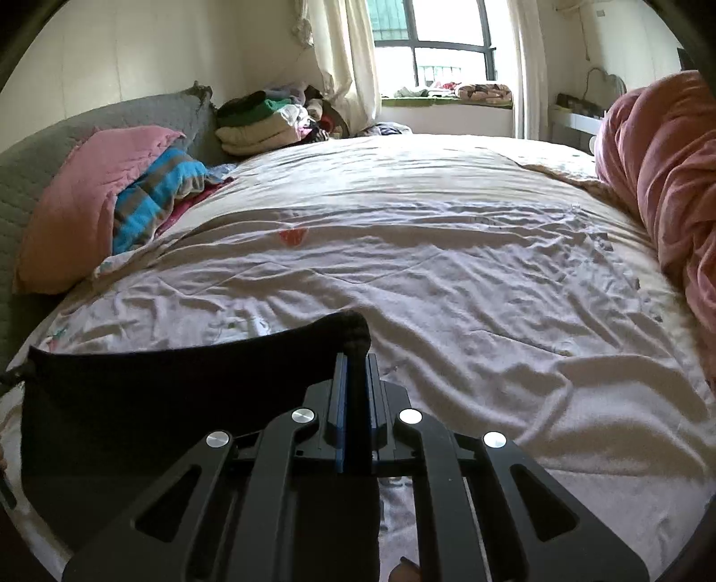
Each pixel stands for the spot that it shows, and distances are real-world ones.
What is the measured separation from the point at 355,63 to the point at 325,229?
2.150 meters

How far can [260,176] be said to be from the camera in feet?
2.924

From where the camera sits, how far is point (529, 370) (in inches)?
7.31

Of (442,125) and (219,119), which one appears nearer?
(219,119)

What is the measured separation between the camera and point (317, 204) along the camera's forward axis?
1.745 ft

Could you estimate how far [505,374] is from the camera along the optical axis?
0.191 metres

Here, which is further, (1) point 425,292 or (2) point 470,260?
(2) point 470,260

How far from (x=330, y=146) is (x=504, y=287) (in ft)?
3.809

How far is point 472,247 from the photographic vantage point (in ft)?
1.107

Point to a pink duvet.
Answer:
[662, 179]

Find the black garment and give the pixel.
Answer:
(157, 403)

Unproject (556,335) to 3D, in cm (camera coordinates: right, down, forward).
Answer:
(19.2, 4.0, 20.9)

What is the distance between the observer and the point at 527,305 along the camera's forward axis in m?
0.246

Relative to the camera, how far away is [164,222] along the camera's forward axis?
23.67 inches

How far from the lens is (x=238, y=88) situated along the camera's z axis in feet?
5.745

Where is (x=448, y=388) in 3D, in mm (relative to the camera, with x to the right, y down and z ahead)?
(71, 73, 195)

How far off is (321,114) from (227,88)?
94.9cm

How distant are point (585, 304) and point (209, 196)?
102.7 cm
